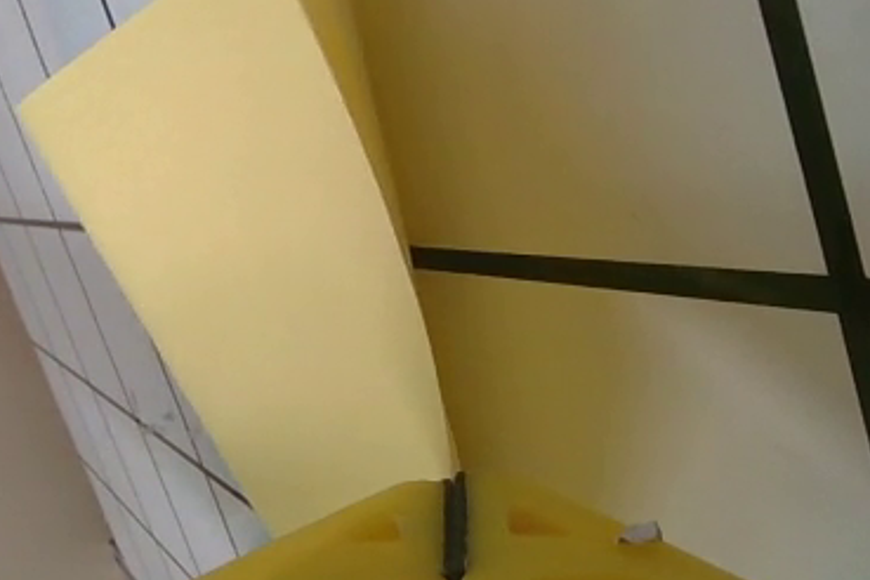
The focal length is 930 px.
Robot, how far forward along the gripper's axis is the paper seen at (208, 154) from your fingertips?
Approximately 5.7 centimetres.
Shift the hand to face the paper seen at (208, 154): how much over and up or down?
3.6 centimetres to the left, 1.6 centimetres up.
